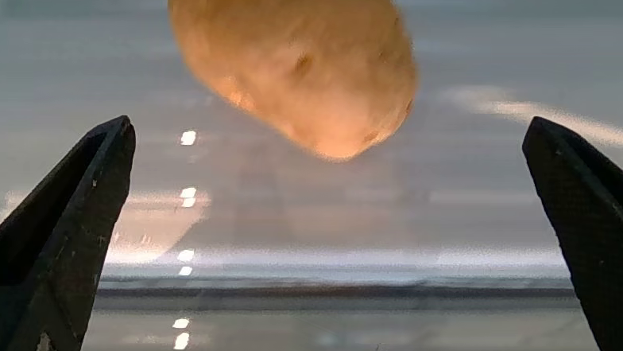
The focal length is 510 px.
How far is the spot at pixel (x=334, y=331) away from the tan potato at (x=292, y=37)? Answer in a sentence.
From the spot at pixel (x=334, y=331) to the tan potato at (x=292, y=37) it is 130 mm.

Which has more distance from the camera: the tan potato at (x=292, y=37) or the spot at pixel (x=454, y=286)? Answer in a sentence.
Given the spot at pixel (x=454, y=286) and the tan potato at (x=292, y=37), the farther one from the lens is the spot at pixel (x=454, y=286).

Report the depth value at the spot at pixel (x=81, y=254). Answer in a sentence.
Measured from the camera, the spot at pixel (x=81, y=254) is 89 mm away.

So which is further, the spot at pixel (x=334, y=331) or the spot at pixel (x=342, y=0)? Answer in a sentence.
Comparing how far the spot at pixel (x=334, y=331) and the spot at pixel (x=342, y=0) are from the camera, the farther is the spot at pixel (x=334, y=331).

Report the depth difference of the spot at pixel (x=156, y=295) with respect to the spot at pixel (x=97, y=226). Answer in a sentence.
How much farther the spot at pixel (x=156, y=295) is than the spot at pixel (x=97, y=226) from the camera: 131 mm.

